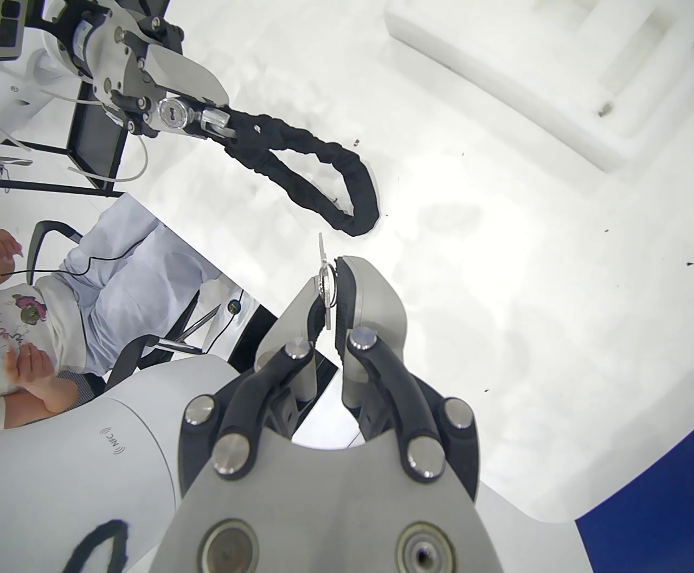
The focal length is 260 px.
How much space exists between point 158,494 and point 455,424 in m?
0.399

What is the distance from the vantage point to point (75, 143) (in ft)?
3.051

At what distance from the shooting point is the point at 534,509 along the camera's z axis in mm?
321

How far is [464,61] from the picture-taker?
263mm

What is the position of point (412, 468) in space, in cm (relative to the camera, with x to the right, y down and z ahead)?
(1.7, 4.3, 5.5)

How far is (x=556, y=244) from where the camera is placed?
281 mm

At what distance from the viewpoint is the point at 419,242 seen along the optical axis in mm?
338

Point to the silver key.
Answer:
(325, 277)

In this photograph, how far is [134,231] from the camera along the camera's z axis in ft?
2.191

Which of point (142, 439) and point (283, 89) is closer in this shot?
point (142, 439)

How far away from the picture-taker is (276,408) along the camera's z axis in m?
0.075

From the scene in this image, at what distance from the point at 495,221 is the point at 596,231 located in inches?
4.19

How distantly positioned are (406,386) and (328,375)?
740 mm

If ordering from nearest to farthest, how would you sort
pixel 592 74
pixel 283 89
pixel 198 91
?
pixel 198 91
pixel 592 74
pixel 283 89

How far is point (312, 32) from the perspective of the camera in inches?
13.68

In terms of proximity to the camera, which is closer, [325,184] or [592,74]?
[592,74]

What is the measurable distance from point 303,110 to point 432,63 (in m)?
0.181

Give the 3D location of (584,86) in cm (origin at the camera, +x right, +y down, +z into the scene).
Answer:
(24.6, -18.8, 22.7)
